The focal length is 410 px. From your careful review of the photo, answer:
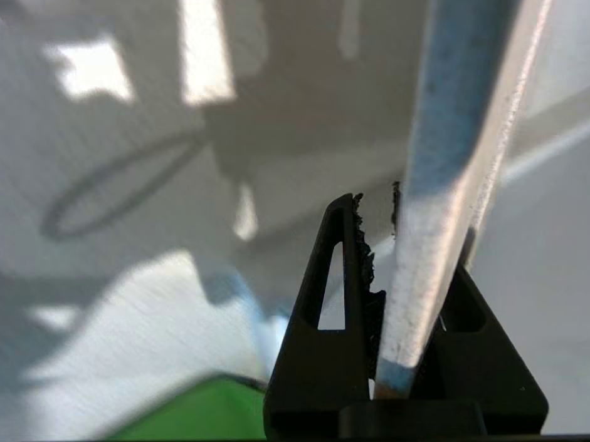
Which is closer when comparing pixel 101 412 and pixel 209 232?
pixel 209 232

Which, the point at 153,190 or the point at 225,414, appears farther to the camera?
the point at 225,414

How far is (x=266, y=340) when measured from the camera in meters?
0.351

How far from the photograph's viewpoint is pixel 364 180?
0.936 feet

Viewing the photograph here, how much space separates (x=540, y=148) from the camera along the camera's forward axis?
396mm

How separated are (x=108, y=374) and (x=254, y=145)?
188mm

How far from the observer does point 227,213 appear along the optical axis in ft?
0.807

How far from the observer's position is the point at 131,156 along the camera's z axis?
0.198 m

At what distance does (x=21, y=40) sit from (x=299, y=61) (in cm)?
11.4

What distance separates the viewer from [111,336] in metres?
0.264

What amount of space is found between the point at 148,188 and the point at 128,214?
1.8 cm

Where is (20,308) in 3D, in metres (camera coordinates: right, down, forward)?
(-0.142, 0.046, 0.222)

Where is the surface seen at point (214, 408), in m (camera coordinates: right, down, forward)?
(-0.067, 0.157, 0.341)

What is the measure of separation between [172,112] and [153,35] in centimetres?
3.4

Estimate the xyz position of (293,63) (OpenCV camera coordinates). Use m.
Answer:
(-0.001, -0.080, 0.206)

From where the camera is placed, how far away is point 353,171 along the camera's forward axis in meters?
0.275

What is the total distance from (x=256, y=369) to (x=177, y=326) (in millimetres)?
118

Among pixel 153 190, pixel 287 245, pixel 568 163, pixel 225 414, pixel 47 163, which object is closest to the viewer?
pixel 47 163

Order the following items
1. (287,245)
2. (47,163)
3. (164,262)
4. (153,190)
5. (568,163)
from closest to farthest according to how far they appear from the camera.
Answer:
(47,163)
(153,190)
(164,262)
(287,245)
(568,163)

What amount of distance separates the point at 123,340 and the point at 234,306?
0.243 ft

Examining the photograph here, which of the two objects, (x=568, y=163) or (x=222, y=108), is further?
(x=568, y=163)

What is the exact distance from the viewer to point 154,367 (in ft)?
0.992

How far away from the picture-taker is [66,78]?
0.549 ft
